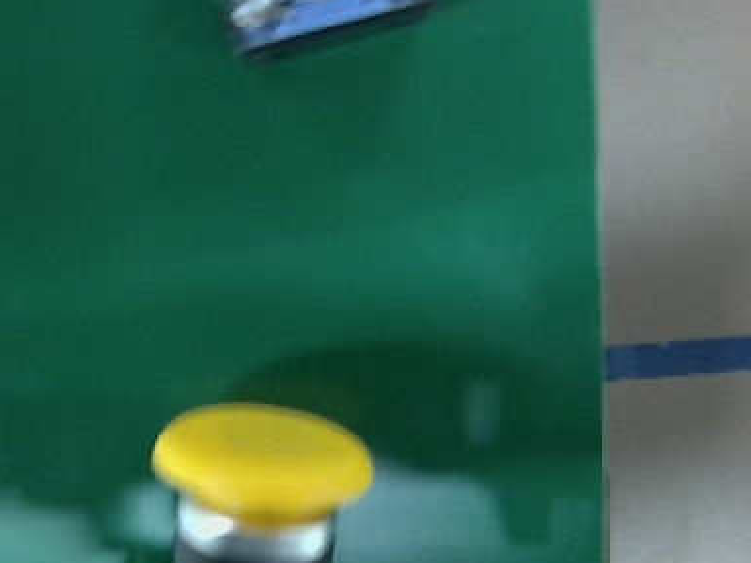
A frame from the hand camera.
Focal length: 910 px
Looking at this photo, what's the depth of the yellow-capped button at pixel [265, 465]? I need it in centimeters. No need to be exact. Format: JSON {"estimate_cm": 18}
